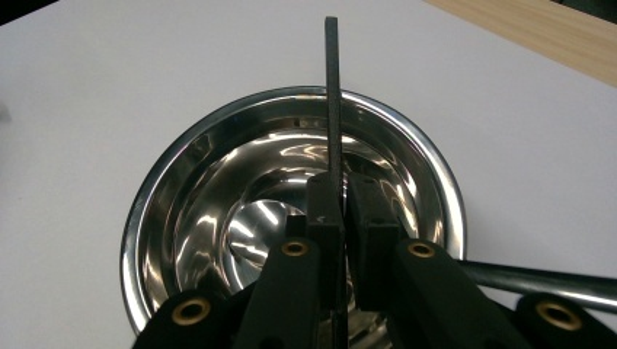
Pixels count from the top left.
farther from camera: the spot at x=226, y=121 or the spot at x=488, y=133? Answer in JSON.
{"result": "spot at x=488, y=133"}
Depth estimate for the bowl located at x=220, y=181, please. Give it in centimeters. Answer in JSON.
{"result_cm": 16.7}
Find the depth of the spot at x=115, y=47. Give it in centimeters. Answer in JSON.
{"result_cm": 28.9}
